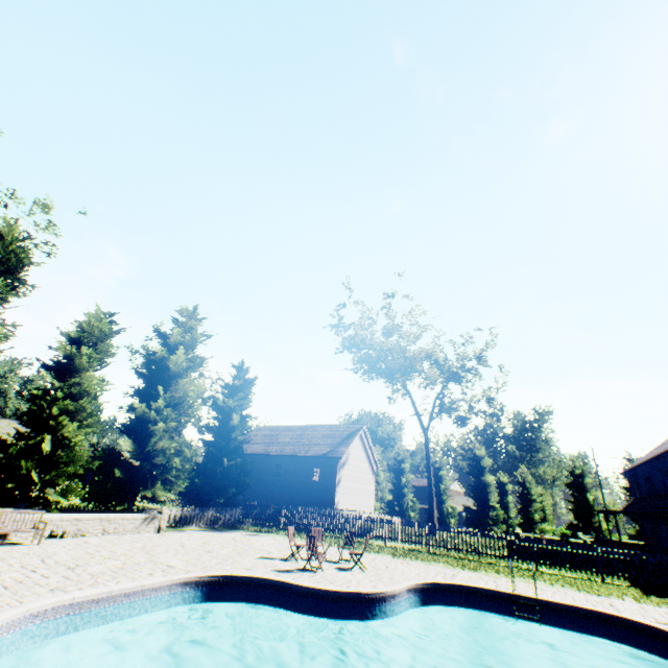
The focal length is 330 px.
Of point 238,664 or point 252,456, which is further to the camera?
point 252,456

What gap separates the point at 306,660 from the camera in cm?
912

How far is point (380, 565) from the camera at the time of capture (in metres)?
13.9

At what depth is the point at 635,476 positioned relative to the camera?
30.7 meters

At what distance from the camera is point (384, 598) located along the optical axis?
33.1 ft

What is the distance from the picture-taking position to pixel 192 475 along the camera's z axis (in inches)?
832

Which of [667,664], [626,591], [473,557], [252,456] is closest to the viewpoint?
[667,664]

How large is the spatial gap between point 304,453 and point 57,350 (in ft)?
86.7

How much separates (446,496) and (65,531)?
1723 inches

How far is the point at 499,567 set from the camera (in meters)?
16.0

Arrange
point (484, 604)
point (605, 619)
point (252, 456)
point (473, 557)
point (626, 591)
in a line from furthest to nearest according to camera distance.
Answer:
1. point (252, 456)
2. point (473, 557)
3. point (626, 591)
4. point (484, 604)
5. point (605, 619)

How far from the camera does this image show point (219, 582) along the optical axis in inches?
398

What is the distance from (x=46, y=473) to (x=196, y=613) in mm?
10090

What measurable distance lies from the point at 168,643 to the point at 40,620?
3664 millimetres

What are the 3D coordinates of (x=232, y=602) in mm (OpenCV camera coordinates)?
(-3056, 8072, 10031)

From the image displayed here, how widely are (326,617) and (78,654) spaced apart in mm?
5863

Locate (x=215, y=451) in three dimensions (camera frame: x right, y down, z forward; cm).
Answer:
(-891, 883, 2512)

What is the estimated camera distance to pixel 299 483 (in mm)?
35969

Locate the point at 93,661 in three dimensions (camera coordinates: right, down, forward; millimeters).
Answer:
(-5408, 7355, 7508)

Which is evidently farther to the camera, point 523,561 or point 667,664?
point 523,561

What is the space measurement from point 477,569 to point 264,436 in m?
33.1

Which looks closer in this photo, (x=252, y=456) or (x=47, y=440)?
(x=47, y=440)

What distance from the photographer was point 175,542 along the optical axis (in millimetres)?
14609
